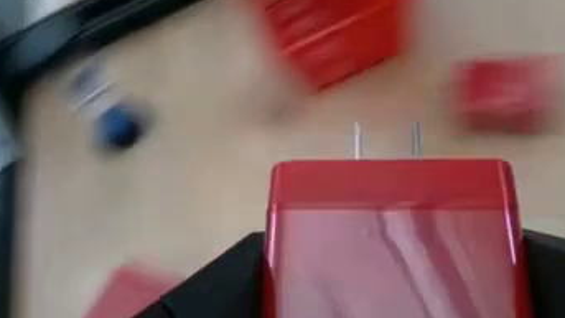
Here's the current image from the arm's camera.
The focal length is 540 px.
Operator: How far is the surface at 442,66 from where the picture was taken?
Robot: About 379 mm.
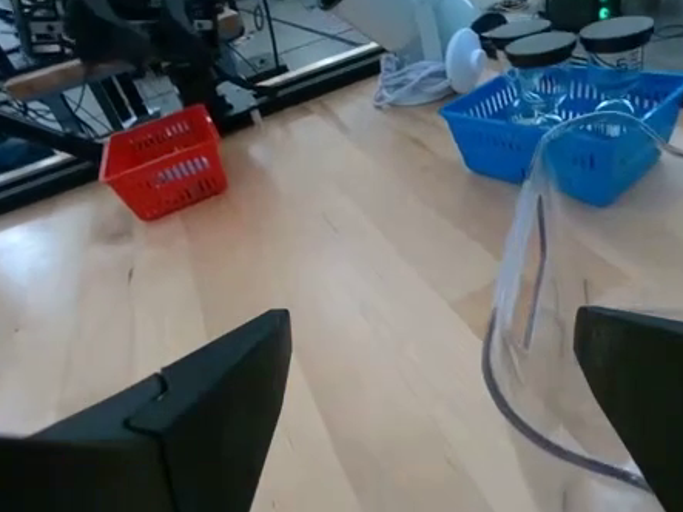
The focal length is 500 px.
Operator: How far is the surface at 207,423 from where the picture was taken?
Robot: About 73 mm.
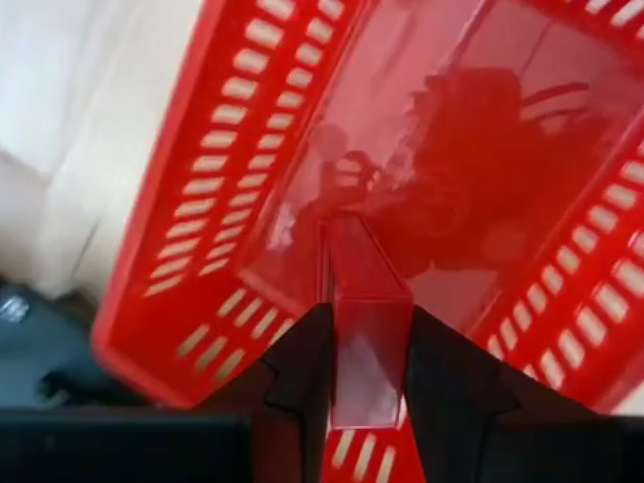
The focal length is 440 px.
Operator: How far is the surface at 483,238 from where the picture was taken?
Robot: About 139 mm.
